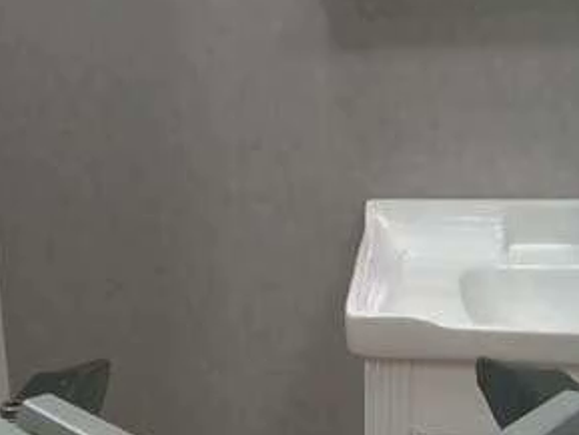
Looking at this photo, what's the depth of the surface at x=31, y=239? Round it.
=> 140 cm
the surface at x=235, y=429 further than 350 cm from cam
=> no
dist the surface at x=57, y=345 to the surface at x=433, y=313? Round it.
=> 78 cm
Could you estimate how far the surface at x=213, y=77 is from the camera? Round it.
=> 128 cm
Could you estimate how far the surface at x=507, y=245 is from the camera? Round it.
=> 123 cm
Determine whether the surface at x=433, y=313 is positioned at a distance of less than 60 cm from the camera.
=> no
